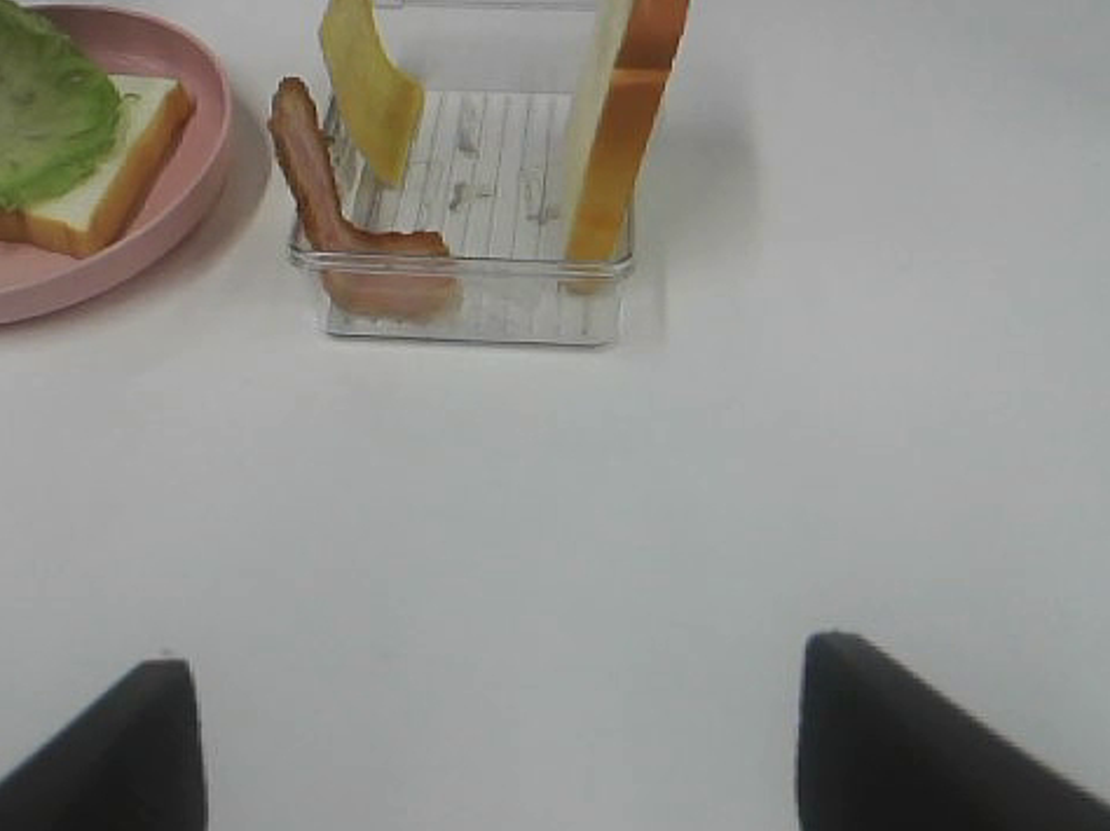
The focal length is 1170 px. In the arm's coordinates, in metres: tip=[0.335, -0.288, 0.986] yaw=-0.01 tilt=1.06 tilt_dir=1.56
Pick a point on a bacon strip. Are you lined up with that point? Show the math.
Bacon strip: at (321, 195)
Going straight down, the gripper lands: below the picture
Error right in the picture ≈ -0.055 m
Error up in the picture ≈ 0.306 m
Picture right, in the arm's axes = (cos(yaw), sin(yaw)) = (cos(-0.01), sin(-0.01)) = (1.000, -0.010)
Picture up, in the arm's axes = (-sin(yaw), cos(yaw)) = (0.010, 1.000)
Move = error right · picture right + error up · picture up = -0.055 · (1.000, -0.010) + 0.306 · (0.010, 1.000) = (-0.052, 0.307) m
New position = tip + move = (0.335, -0.288) + (-0.052, 0.307) = (0.283, 0.019) m
Distance to move = √((-0.052)² + 0.307²) = 0.311 m
Lined up (within 0.02 m)? 0.311 ≥ 0.02, so no
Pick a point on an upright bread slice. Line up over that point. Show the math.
Upright bread slice: at (635, 69)
Going straight down, the gripper lands: below the picture
Error right in the picture ≈ 0.059 m
Error up in the picture ≈ 0.304 m
Picture right, in the arm's axes = (cos(yaw), sin(yaw)) = (cos(-0.01), sin(-0.01)) = (1.000, -0.010)
Picture up, in the arm's axes = (-sin(yaw), cos(yaw)) = (0.010, 1.000)
Move = error right · picture right + error up · picture up = 0.059 · (1.000, -0.010) + 0.304 · (0.010, 1.000) = (0.062, 0.303) m
New position = tip + move = (0.335, -0.288) + (0.062, 0.303) = (0.397, 0.015) m
Distance to move = √(0.062² + 0.303²) = 0.309 m
Lined up before moving (within 0.02 m)? 0.309 ≥ 0.02, so no
